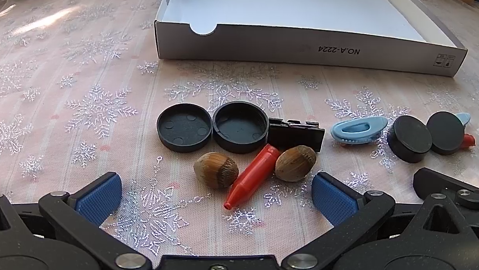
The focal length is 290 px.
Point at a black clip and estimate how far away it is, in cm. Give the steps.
Position in the image: (295, 133)
Edge pixels: (268, 133), (323, 138)
Size in the image = √((323 - 268)² + (138 - 133)²) = 55 px
True size ≈ 3.2 cm
Distance from the camera = focal length × true size / size in the image = 290 × 3.2 / 55 = 16.9 cm
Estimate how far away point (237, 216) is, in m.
0.141
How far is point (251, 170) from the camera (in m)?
0.150
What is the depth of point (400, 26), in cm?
29.9
